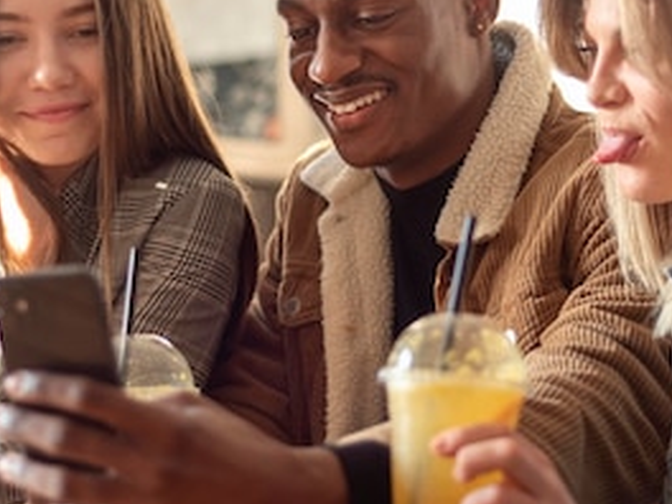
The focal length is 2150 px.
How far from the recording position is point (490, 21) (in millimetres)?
2491

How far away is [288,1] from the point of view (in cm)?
239

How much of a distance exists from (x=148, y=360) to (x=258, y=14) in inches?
158

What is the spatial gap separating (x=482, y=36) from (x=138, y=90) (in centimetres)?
40

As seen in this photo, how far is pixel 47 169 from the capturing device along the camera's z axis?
7.97ft

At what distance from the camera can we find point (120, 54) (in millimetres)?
2382

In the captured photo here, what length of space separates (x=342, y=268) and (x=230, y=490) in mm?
979

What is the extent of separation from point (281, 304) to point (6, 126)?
37 cm

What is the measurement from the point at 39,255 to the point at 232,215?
0.21 m

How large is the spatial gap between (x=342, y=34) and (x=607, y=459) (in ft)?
2.54

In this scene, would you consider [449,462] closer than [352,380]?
Yes

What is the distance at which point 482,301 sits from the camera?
213 cm

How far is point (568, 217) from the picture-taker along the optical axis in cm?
209

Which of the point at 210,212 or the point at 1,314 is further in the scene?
the point at 210,212

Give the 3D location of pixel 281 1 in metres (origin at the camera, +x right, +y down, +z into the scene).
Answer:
(-0.06, -0.28, 2.41)

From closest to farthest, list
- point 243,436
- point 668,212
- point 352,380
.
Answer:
point 243,436, point 668,212, point 352,380

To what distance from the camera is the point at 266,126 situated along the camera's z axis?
575cm

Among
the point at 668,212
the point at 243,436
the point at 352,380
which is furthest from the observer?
the point at 352,380

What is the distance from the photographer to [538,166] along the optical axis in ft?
7.35

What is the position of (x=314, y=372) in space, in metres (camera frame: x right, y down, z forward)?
(-0.02, 0.13, 2.31)

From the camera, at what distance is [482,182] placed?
2.21 metres

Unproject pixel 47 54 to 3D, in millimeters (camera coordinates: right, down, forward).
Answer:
(-317, -217, 2369)

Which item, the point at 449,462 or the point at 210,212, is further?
the point at 210,212
